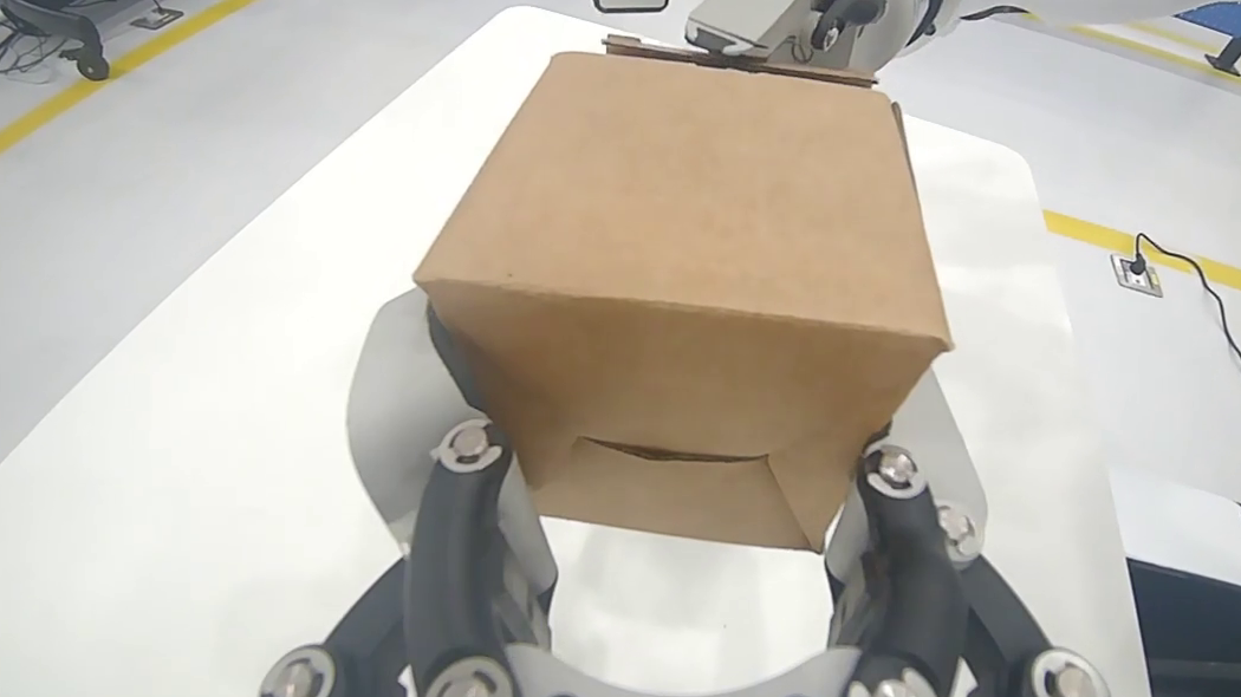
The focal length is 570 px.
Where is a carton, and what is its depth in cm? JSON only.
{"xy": [684, 226], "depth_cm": 9.0}
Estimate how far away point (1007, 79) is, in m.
2.06
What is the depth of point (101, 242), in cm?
110.4
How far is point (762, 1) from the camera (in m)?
0.16
